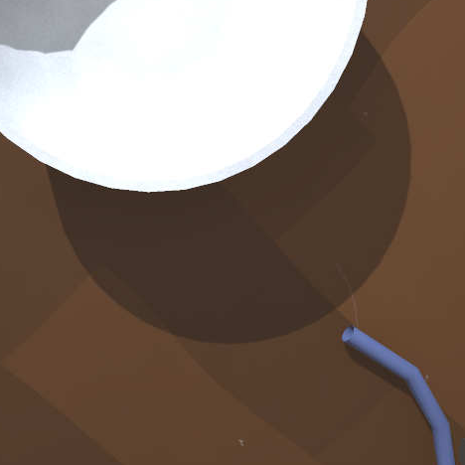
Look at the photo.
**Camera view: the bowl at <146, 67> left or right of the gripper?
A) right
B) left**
B

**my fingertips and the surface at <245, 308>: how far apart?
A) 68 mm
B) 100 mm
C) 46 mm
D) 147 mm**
B

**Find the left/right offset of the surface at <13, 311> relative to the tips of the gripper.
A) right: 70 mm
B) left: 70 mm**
B

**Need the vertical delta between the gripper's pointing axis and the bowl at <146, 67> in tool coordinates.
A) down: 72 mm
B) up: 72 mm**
B

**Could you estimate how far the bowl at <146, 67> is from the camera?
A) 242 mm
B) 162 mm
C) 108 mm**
B

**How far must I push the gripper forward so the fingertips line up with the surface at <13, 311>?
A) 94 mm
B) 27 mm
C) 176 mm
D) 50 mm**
A

